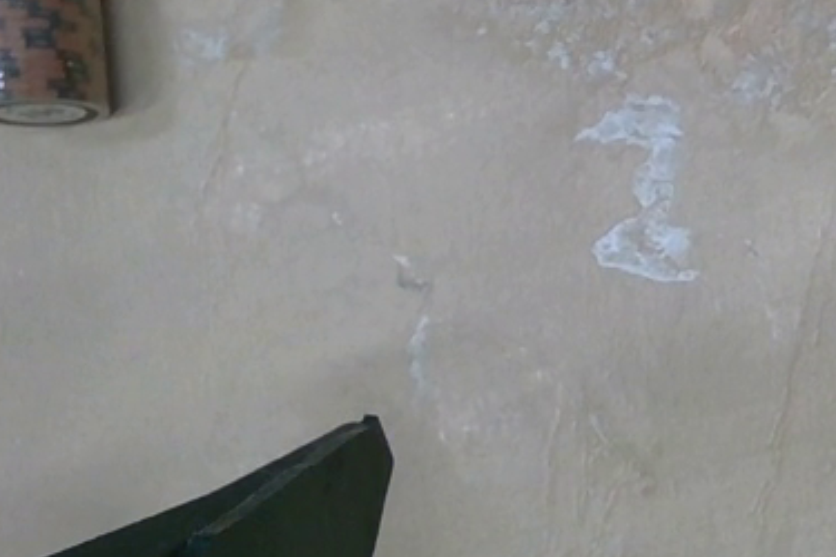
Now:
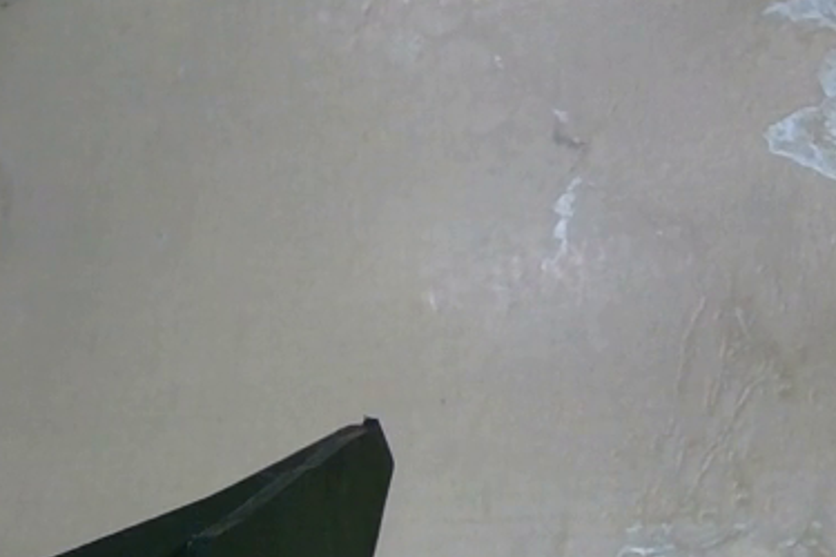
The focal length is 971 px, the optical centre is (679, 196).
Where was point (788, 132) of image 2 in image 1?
[613, 244]
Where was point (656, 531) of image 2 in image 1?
out of view
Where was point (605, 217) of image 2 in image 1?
[456, 350]
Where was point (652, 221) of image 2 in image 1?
[500, 347]
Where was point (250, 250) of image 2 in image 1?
[109, 440]
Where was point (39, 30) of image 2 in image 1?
out of view
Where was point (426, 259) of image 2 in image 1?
[288, 419]
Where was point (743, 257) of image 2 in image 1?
[590, 367]
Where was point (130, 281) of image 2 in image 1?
out of view
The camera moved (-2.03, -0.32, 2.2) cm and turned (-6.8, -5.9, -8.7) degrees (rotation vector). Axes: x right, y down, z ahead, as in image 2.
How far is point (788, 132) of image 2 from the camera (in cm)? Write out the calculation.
In image 1: (613, 244)
Lens distortion: small
Without the rotation = (613, 244) rotated by (6.8, 5.9, 8.7) degrees = (715, 126)
Disparity in x = 715 - 788 = -73 px
Pixels from centre = 715 - 679 = 36 px
Depth = (focal length × move right - pixels from centre × move ahead) / disparity = (971 × (-2.03) - 36 × 2.2) / (-73) = (-1971.13 - 79.2) / (-73) = -2050.33 / (-73) = 28.1 cm
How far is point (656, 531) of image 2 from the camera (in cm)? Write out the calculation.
In image 1: out of view, so can't triangulate
Depth ≈ 28.8 cm
